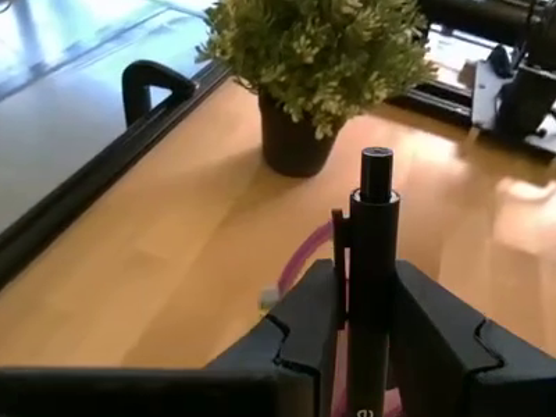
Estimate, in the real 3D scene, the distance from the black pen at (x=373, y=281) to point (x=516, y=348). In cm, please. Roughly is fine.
4 centimeters.
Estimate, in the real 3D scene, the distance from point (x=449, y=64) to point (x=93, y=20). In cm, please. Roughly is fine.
228 centimeters.
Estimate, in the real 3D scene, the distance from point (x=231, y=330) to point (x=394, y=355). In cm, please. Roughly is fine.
24 centimeters.
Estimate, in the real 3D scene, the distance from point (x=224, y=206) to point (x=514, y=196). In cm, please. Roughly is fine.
31 centimeters.
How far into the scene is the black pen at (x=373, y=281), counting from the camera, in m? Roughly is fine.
0.10 meters.
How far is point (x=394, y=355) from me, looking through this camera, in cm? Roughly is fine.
9 centimeters.
